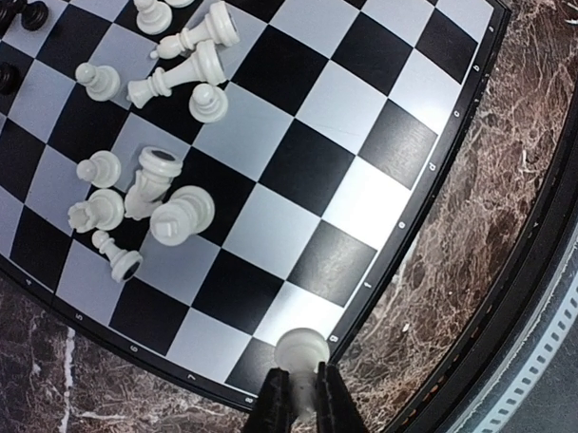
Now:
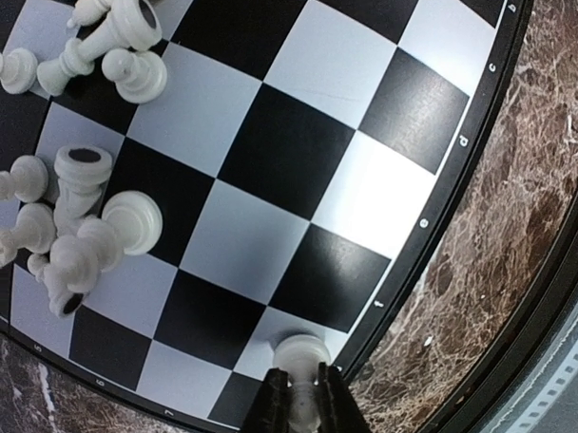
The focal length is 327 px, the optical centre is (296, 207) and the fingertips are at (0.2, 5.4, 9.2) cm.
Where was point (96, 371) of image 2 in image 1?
[132, 337]
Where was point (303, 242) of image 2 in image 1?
[315, 233]
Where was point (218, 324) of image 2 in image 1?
[245, 294]
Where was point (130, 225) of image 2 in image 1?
[195, 210]
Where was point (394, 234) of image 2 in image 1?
[379, 231]
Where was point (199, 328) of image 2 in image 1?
[230, 297]
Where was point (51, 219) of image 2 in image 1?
[122, 203]
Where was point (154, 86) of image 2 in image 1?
[219, 112]
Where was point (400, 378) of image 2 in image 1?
[383, 360]
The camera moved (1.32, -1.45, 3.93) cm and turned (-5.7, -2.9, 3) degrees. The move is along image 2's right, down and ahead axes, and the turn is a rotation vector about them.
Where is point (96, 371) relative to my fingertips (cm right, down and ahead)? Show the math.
Same point in image 1: (132, 337)
Lens distortion: too large to triangulate
Estimated depth ≈ 10.4 cm
Right of the camera ≈ -8.1 cm
Down from the camera ≈ 6.7 cm
Offset = (right, down, depth) - fingertips = (-8.1, 6.7, 10.4) - (0.2, 5.4, 9.2) = (-8.3, 1.3, 1.2) cm
Would the fingertips close on that exact spot? no
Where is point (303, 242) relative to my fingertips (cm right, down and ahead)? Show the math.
Same point in image 1: (315, 233)
Lens distortion: small
Without the rotation = (315, 233) rotated by (5.7, 2.9, -3) degrees = (332, 199)
Disparity in y = 199 - 242 = -43 px
Pixels from centre = 199 - 207 = -8 px
Depth = (focal length × move down - pixels from centre × move ahead) / disparity = (327 × (-1.45) - (-8) × 3.93) / (-43) = (-474.15 - (-31.44)) / (-43) = -442.71 / (-43) = 10.3 cm
Right of the camera = (x - centre x) × depth / focal length = (303 - 296) × 10.3 / 327 = 0.2 cm
Down from the camera = (y - centre y) × depth / focal length = (242 - 207) × 10.3 / 327 = 1.1 cm
Offset = (right, down, depth) - fingertips = (0.2, 1.1, 10.3) - (0.2, 5.4, 9.2) = (0.0, -4.3, 1.1) cm
Would the fingertips close on that exact spot? no
